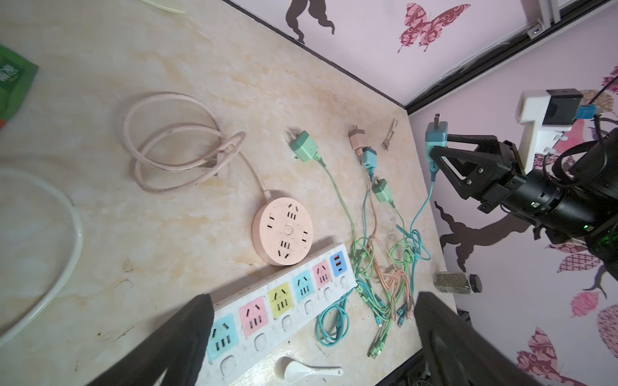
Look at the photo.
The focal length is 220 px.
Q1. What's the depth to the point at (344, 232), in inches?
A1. 18.3 inches

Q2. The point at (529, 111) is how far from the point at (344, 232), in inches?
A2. 13.1 inches

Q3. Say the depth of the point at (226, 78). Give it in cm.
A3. 38.6 centimetres

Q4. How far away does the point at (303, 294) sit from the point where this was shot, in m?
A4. 0.330 metres

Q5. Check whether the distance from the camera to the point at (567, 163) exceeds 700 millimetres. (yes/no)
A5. no

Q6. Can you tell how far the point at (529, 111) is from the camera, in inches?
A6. 9.8 inches

